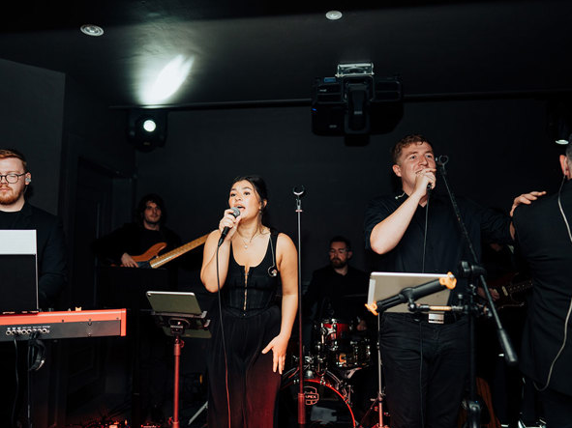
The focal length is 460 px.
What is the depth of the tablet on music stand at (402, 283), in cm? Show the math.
Opposite edges: (368, 288), (454, 288)
Actual size ~ 35.7 cm
Size in pixels = 454 - 368 = 86 px
Distance = focal length * actual size / size in pixels = 460 * 35.7 / 86 = 191.0 cm
